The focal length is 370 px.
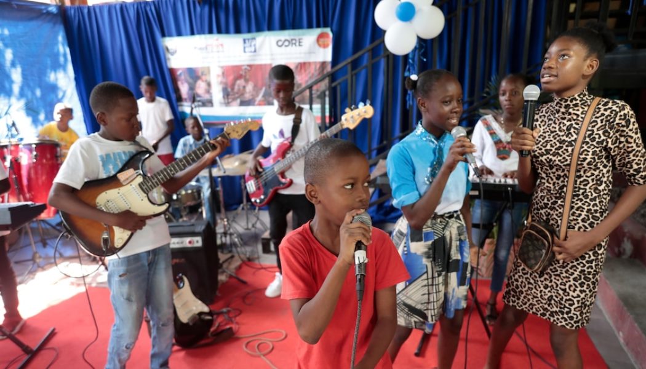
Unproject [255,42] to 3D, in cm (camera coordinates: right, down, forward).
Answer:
(-106, -220, 568)

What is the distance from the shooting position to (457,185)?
5.55 feet

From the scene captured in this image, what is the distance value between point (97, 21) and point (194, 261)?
5259 mm

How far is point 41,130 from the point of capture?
4.99m

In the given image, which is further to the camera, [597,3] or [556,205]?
[597,3]

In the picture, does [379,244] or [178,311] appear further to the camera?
[178,311]

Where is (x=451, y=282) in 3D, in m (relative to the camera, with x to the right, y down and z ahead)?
(0.62, 0.48, 1.78)

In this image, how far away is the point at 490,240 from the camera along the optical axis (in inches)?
141

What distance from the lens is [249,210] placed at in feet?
20.2

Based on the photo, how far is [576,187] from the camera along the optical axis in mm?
1603

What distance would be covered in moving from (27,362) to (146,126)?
3.56m

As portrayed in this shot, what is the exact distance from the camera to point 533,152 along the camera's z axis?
5.54 ft

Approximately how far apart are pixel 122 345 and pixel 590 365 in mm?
2783

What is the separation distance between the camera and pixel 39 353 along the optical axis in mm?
2631

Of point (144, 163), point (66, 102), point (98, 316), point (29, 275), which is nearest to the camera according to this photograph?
point (144, 163)

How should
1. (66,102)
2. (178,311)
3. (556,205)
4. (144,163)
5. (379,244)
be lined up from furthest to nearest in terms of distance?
(66,102) > (178,311) > (144,163) > (556,205) > (379,244)

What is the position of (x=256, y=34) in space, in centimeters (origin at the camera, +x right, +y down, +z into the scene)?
(-102, -231, 563)

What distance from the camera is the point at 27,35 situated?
5.35 meters

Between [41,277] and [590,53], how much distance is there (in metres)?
4.99

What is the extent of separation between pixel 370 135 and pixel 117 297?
3.61m

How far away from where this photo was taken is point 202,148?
84.7 inches

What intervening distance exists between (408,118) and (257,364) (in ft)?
12.8

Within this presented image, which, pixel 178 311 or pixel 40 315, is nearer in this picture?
pixel 178 311
